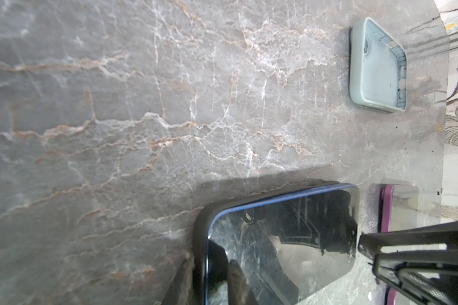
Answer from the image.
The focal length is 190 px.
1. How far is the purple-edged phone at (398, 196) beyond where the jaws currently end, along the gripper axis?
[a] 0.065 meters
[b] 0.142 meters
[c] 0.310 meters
b
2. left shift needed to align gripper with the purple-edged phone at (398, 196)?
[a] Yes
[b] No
b
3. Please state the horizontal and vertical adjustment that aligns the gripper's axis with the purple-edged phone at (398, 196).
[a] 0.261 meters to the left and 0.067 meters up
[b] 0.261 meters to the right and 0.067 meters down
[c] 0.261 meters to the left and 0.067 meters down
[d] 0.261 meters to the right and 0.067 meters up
b
